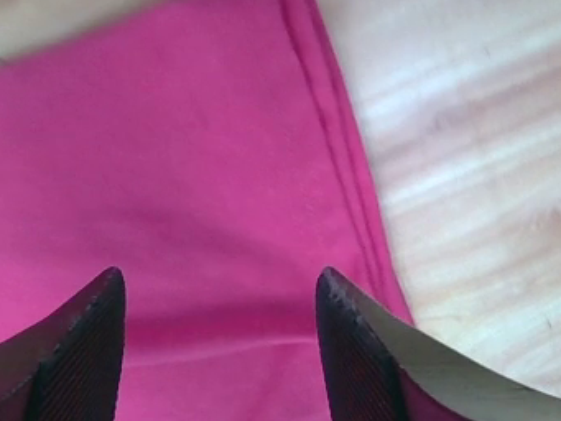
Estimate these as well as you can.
- Tell the distance of the fingers tips to the cloth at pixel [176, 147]. Give it in cm. Just the number.
= 9.4
